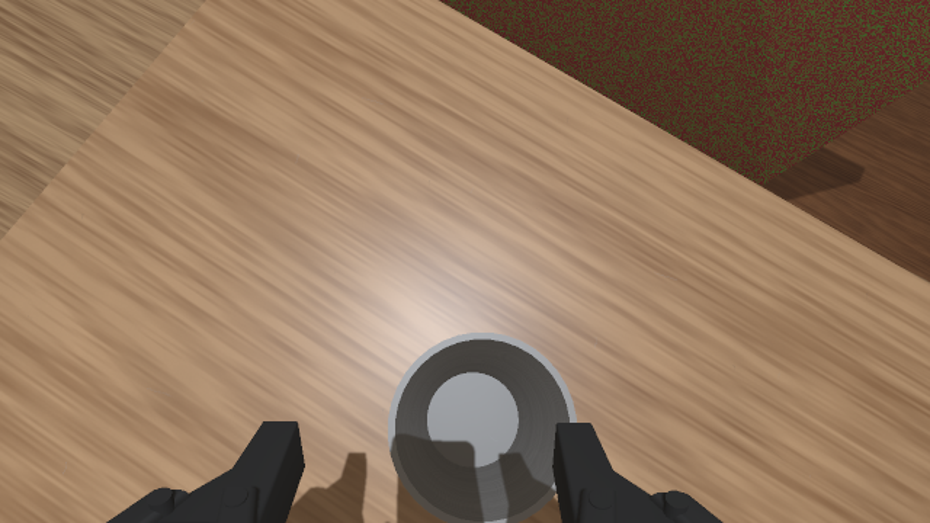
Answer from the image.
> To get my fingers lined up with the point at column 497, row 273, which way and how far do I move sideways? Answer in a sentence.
In the left-right direction, the point at column 497, row 273 is displaced from the claw by 2.7 cm right.
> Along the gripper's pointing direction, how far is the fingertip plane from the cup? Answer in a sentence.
In the pointing direction, the distance still to close between the jaws and the cup is 13.1 cm.
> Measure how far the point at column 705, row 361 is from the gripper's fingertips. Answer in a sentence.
Measured at the fingertips, my distance to the point at column 705, row 361 is 23.6 cm.
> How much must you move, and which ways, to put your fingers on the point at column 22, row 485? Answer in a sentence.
The arm brings its fingertips to the point at column 22, row 485 by translating the gripper 22.0 cm left, 13.1 cm down and 10.7 cm forward.
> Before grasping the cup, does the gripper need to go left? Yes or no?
no
